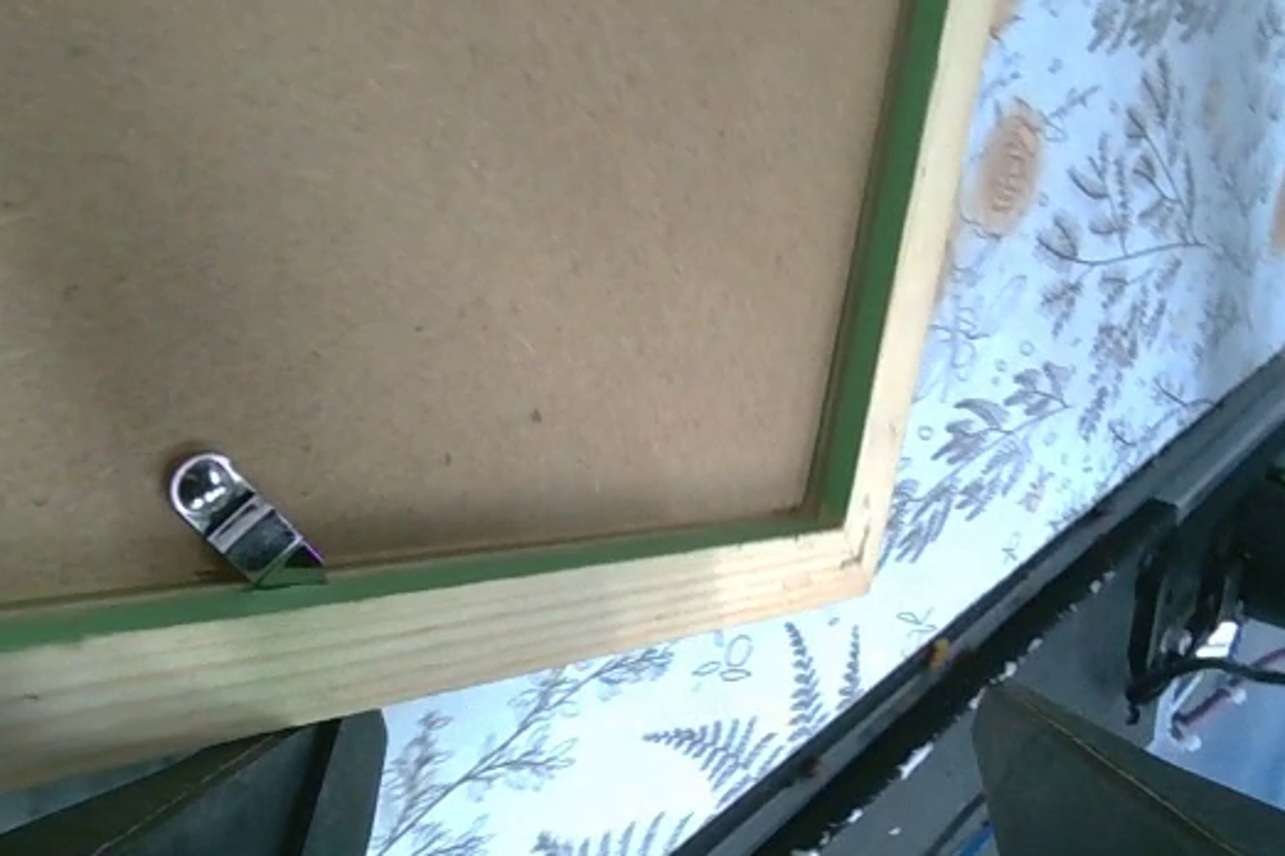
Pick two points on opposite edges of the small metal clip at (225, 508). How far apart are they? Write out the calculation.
Physical span ≈ 2.1 cm
Opposite edges: (180, 463), (299, 581)
Span in the image = sqrt((299 - 180)^2 + (581 - 463)^2) = 168 px
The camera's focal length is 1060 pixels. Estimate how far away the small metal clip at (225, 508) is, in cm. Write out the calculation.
Distance = focal length * physical span / span in the image = 1060 * 2.1 / 168 = 13.2 cm
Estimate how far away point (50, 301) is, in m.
0.11
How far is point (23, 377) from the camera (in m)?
0.11
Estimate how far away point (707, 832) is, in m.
0.23
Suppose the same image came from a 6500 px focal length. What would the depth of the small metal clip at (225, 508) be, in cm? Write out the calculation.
Distance = focal length * physical span / span in the image = 6500 * 2.1 / 168 = 81.2 cm
